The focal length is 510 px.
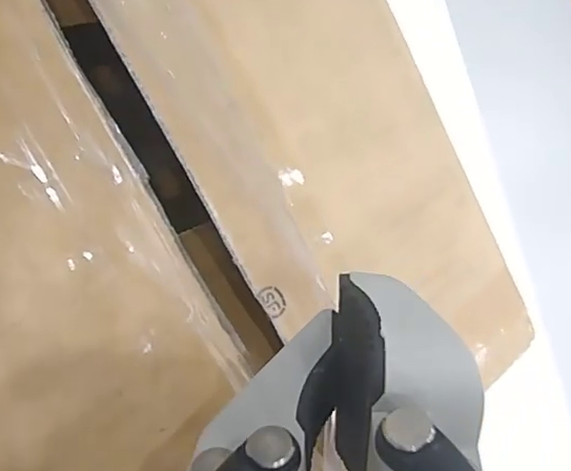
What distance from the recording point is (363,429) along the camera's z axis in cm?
9.5

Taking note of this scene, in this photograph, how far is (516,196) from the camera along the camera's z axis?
152.8 centimetres

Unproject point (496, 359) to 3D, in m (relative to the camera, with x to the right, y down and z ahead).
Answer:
(0.081, 0.048, 0.186)

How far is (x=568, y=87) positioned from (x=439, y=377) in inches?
81.45

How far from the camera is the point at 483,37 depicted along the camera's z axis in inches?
63.22

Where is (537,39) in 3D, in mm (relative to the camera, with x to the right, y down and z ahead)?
(874, -692, 1770)

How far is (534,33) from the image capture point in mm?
1764

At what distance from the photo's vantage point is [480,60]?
5.153ft

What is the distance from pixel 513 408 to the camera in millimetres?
428

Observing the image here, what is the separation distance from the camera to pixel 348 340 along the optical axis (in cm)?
11.1

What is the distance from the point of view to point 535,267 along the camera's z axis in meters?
1.505

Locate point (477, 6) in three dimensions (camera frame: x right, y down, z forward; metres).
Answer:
(0.597, -0.720, 1.626)

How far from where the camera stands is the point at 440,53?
0.486 m
